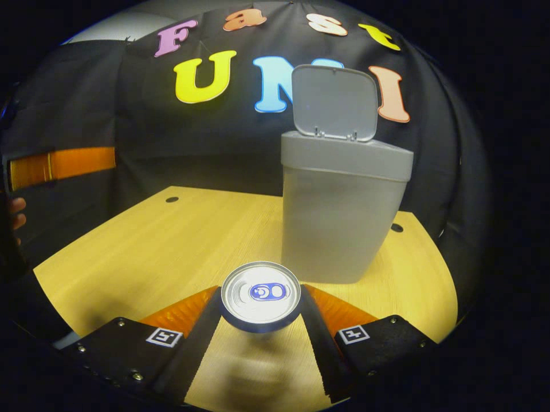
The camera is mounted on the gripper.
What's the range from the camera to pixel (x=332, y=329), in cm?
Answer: 8 centimeters
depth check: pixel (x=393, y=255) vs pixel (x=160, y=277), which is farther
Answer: Pixel (x=393, y=255)
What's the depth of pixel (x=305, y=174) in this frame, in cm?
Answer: 23 centimeters
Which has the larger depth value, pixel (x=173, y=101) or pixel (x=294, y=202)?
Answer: Pixel (x=173, y=101)
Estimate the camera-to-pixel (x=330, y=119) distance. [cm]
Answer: 35 centimeters
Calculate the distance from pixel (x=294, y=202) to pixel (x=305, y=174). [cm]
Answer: 6 centimeters
